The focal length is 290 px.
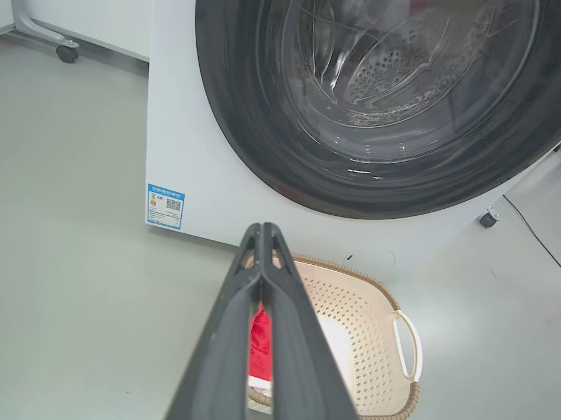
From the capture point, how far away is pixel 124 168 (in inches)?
27.36

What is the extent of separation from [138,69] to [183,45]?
885 mm

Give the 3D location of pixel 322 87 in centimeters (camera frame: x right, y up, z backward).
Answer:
(5.9, 17.3, -41.5)

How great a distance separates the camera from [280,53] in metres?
0.365

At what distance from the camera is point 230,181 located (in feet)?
1.617

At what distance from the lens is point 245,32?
330 mm

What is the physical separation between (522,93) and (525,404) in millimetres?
732

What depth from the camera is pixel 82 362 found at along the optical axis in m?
0.399

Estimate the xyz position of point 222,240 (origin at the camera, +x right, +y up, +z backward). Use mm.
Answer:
(-124, -67, -612)

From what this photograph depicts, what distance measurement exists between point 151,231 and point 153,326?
0.702 feet

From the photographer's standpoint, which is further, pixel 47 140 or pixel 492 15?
pixel 47 140

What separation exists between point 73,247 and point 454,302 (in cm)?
95.3

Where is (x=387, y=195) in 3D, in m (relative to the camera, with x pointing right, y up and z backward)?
(0.171, 0.023, -0.470)

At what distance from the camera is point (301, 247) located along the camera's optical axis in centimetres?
61.3

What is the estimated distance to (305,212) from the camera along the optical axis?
1.765 ft

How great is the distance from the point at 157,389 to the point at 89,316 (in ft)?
0.555

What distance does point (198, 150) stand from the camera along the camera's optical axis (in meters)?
0.454

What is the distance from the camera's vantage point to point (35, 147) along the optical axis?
0.631 metres

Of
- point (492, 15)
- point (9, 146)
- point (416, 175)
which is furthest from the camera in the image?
point (9, 146)

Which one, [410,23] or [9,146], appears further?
[9,146]

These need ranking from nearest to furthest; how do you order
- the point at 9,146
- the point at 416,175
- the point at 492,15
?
the point at 492,15
the point at 416,175
the point at 9,146

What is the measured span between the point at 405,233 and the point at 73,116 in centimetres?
89.3
